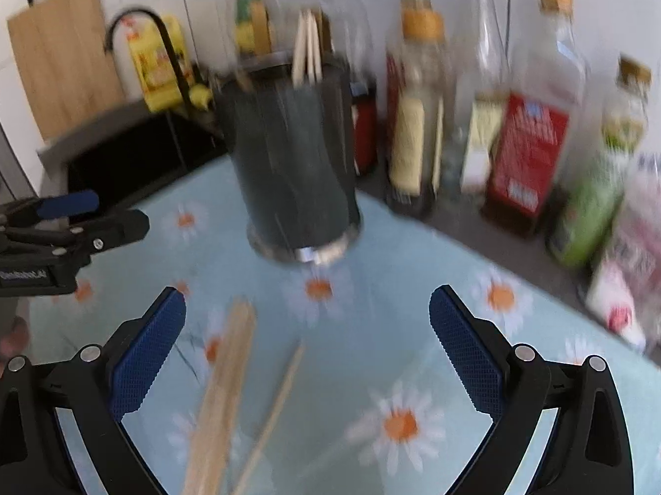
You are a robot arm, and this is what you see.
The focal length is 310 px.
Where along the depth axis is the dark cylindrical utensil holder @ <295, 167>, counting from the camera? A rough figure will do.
That's 22 centimetres.
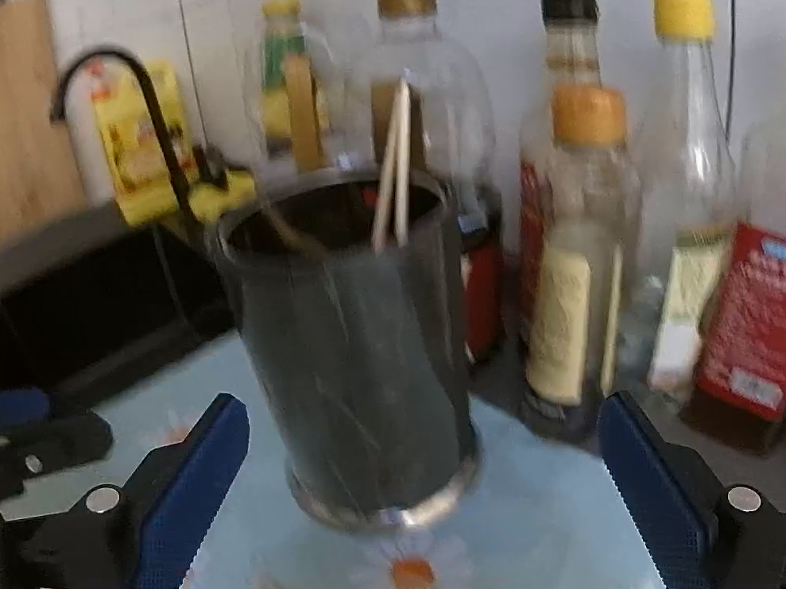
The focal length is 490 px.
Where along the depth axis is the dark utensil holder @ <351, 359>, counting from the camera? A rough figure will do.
That's 18 centimetres.
